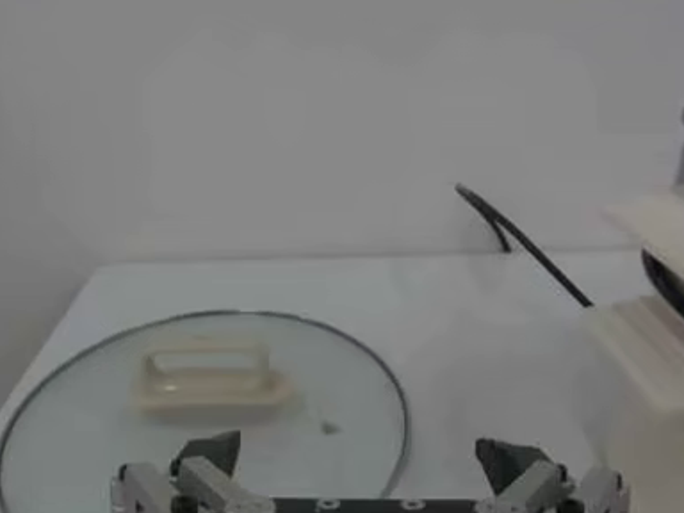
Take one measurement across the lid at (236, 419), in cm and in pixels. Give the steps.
Actual span ≈ 28.2 cm
Endpoints: (1, 506), (383, 365)
Apparent span = sqrt((383 - 1)^2 + (506 - 365)^2) = 407 px
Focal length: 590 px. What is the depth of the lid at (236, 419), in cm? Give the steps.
Distance from the camera = focal length * actual span / apparent span = 590 * 28.2 / 407 = 40.9 cm
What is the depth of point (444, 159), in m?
0.604
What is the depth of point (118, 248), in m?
0.639
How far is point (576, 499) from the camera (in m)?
0.160
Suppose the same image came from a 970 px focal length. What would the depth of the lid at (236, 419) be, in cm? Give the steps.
Distance from the camera = focal length * actual span / apparent span = 970 * 28.2 / 407 = 67.2 cm
